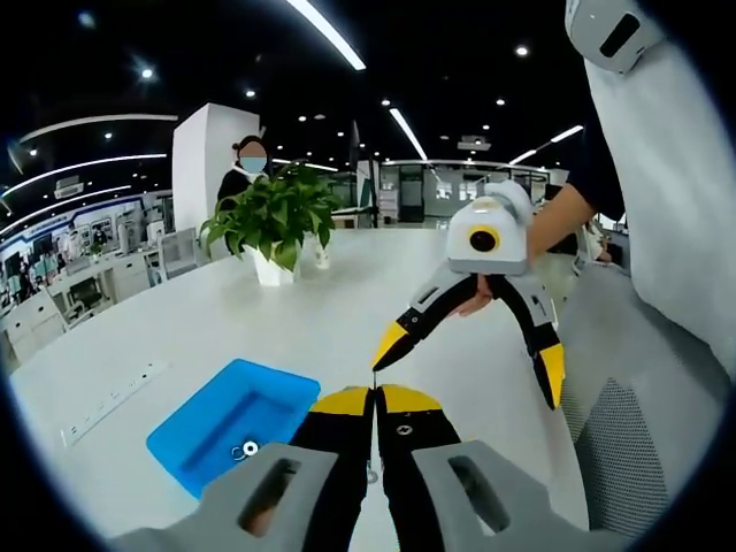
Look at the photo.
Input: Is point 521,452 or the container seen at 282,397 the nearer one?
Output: Point 521,452 is closest.
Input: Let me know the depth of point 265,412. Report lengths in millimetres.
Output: I'd estimate 229 mm.
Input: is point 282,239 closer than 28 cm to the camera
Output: No.
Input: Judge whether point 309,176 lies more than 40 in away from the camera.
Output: No.
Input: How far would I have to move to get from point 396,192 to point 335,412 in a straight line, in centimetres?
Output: It comes to 562.7 cm.
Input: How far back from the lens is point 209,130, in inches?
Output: Roughly 82.6 in from the viewpoint.
